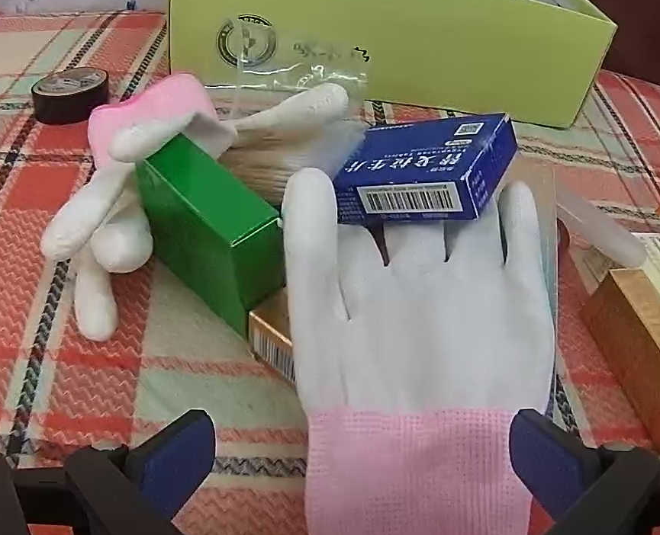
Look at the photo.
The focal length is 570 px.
Could you check if the green box seen at (369,24) is closer to the camera than 50 cm? Answer in JSON.
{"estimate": true}

Compute the depth of point (33,76) in camera coordinates. Answer in cm. Answer in JSON.
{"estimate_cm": 32.3}

Is the white glove seen at (415,313) or is point (584,386) the farther one from the camera? Answer in JSON.
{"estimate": "point (584,386)"}

Could you estimate how far point (637,21) is from the camera (cm)? Answer in JSON.
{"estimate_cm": 47.0}

The white glove seen at (415,313) from the green box seen at (369,24), distance (cm)? Answer in JSON.
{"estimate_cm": 20.2}

Estimate how far from the lens point (157,62) is. Answer in cm. Answer in JSON.
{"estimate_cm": 35.0}

